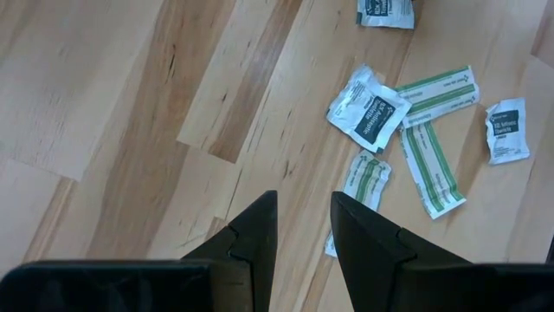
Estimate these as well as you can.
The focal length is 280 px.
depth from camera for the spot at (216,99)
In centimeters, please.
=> 20.0 centimeters
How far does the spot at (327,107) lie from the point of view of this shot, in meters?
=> 0.219 meters
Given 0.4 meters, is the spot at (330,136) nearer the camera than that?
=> Yep
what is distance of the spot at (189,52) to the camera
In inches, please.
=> 7.7 inches
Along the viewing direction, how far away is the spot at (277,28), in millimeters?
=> 210 millimeters
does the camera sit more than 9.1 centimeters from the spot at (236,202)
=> Yep
